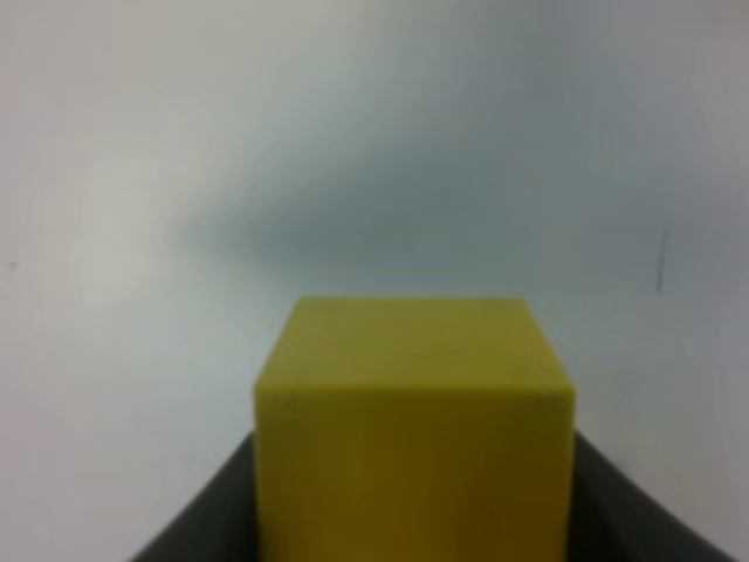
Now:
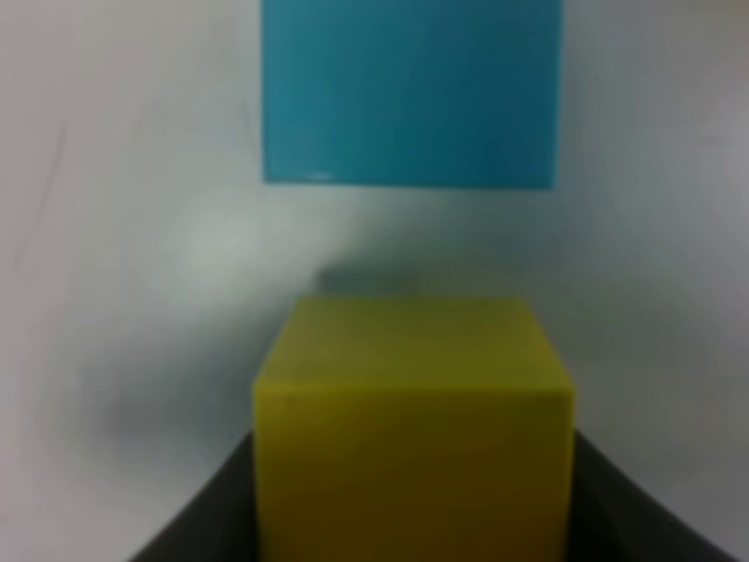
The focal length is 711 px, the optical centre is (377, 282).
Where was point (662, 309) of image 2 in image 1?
out of view
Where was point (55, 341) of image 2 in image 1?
out of view
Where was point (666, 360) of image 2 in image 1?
out of view
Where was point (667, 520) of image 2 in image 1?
on the gripper
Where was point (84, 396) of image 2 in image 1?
out of view
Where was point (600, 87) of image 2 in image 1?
out of view
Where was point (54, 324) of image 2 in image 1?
out of view
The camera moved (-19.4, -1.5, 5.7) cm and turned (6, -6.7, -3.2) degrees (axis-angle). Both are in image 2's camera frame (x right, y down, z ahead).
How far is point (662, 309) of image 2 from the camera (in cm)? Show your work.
In image 1: out of view, so can't triangulate
Depth ≈ 14.0 cm
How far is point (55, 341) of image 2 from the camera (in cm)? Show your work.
In image 1: out of view, so can't triangulate
Depth ≈ 14.6 cm
